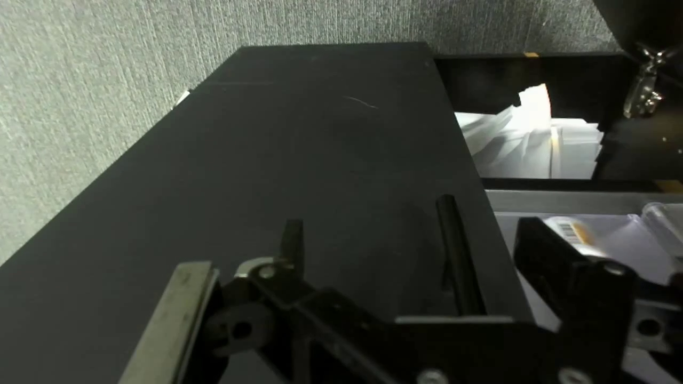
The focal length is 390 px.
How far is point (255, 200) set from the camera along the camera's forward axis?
0.931 ft

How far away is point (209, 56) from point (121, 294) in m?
0.69

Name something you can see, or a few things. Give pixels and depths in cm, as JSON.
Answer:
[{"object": "dark bar handle", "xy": [459, 256], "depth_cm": 18.1}]

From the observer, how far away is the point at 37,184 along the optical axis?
3.382 ft

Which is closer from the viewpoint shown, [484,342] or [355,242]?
[484,342]

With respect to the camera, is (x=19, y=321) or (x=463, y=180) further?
(x=463, y=180)

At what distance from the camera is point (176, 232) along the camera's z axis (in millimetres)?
258

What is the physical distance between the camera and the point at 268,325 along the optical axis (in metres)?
0.12

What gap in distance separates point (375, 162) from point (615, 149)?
1.745 ft

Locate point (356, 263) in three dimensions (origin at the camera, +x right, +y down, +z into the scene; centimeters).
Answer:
(0.9, 4.1, 22.4)

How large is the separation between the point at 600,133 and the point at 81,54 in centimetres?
101.4

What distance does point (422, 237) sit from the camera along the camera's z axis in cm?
23.8

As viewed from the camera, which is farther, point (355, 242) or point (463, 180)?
point (463, 180)

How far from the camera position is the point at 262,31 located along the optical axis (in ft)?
2.52

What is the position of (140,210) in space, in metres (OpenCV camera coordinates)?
(-0.145, 0.013, 0.282)

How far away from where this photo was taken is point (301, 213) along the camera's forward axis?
268 mm

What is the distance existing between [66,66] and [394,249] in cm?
92.7

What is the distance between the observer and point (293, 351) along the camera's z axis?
0.10 m
